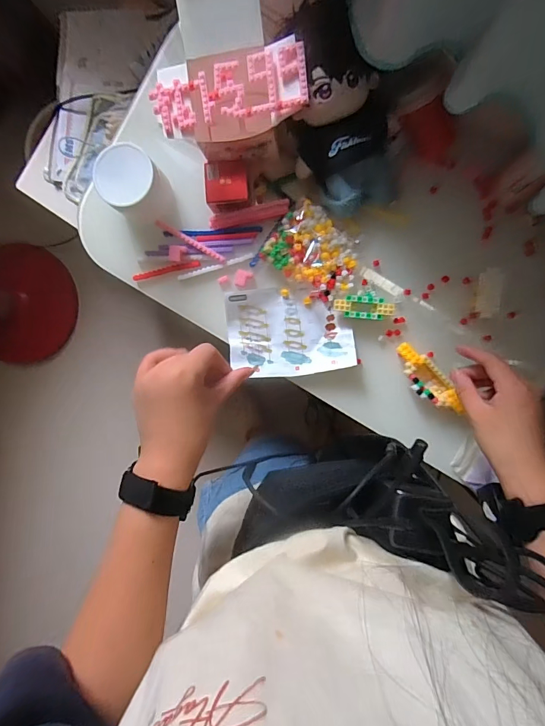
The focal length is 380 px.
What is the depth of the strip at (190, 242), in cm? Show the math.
Opposite edges: (156, 222), (225, 261)
Real size ≈ 10.8 cm
Apparent size = sqrt((225 - 156)^2 + (261 - 222)^2) = 79 px
Distance from the camera = focal length * real size / apparent size = 380 * 10.8 / 79 = 51.9 cm
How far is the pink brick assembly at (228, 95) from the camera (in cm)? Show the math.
Opposite edges: (154, 115), (306, 76)
Real size ≈ 17.1 cm
Apparent size = sqrt((306 - 154)^2 + (115 - 76)^2) = 157 px
Distance from the camera = focal length * real size / apparent size = 380 * 17.1 / 157 = 41.4 cm
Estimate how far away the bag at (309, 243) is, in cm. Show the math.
Opposite edges: (279, 223), (352, 285)
Real size ≈ 12.3 cm
Apparent size = sqrt((352 - 279)^2 + (285 - 223)^2) = 96 px
Distance from the camera = focal length * real size / apparent size = 380 * 12.3 / 96 = 48.7 cm
